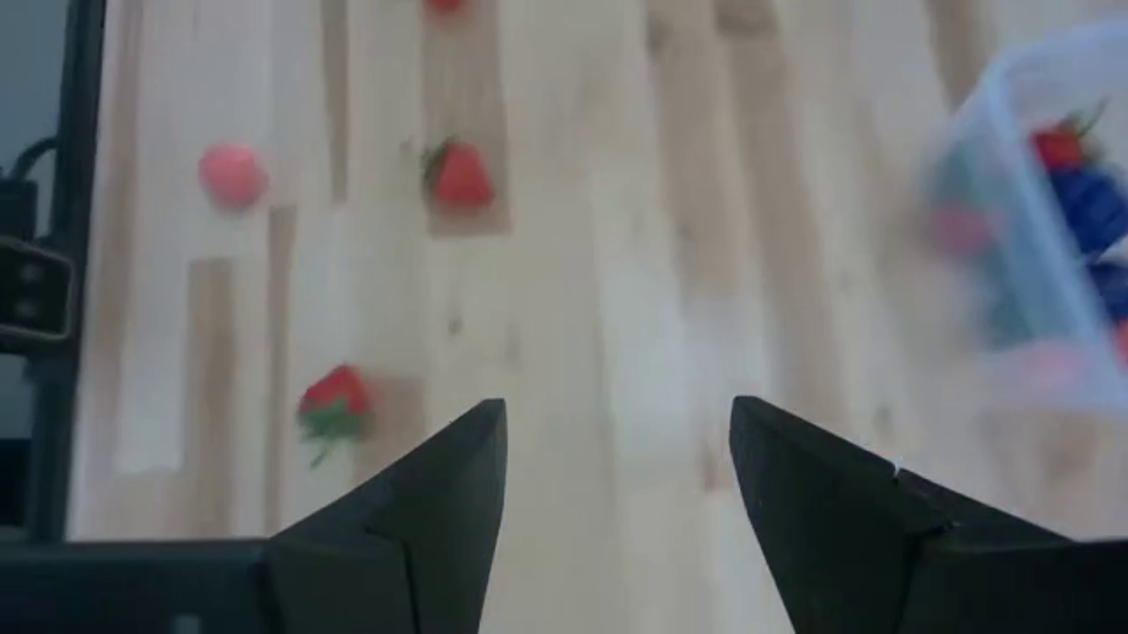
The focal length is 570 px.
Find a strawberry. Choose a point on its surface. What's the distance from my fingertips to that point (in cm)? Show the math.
Where the fingertips would meet: pixel (622, 418), depth ~ 10.9 cm
Strawberry: pixel (455, 176), depth ~ 29.7 cm
Forward = object depth - fingertip depth = 29.7 - 10.9 = 18.8 cm
Right of the fingertips ~ -6.8 cm
Down from the fingertips ~ -9.3 cm
Total distance = sqrt(forward**2 + right**2 + down**2) = sqrt(18.8**2 + (-6.8)**2 + (-9.3)**2) = 22.0 cm
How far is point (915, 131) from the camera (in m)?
0.335
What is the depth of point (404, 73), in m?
0.336
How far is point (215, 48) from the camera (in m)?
0.336
